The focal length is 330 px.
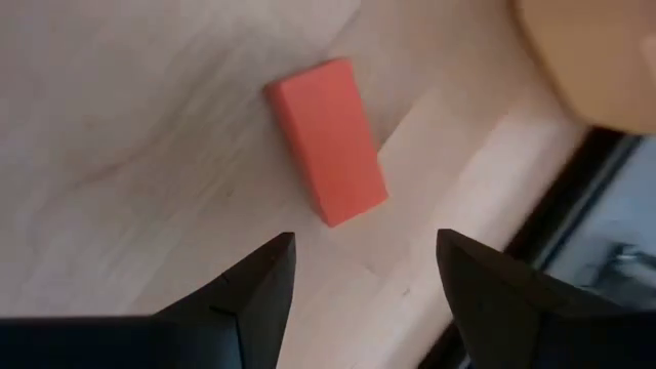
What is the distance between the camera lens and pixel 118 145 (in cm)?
10.8

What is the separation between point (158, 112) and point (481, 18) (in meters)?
0.14

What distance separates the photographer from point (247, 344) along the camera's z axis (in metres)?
0.06

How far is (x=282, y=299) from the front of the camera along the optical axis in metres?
0.09

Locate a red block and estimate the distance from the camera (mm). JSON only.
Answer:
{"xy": [328, 138], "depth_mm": 121}

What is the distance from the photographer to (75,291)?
114 mm

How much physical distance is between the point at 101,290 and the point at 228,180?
58 mm

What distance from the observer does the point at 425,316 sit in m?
0.19

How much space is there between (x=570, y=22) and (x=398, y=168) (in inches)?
3.60

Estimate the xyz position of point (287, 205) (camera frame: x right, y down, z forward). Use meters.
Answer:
(-0.017, 0.008, 0.137)

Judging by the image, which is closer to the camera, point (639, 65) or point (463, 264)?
point (463, 264)

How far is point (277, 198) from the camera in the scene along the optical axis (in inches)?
5.30

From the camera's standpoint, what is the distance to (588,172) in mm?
191

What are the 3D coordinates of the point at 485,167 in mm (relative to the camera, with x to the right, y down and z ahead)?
(83, -10, 177)

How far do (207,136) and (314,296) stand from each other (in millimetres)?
85

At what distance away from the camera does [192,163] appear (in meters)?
0.12

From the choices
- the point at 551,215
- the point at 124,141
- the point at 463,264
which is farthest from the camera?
the point at 551,215

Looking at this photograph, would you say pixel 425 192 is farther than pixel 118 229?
Yes
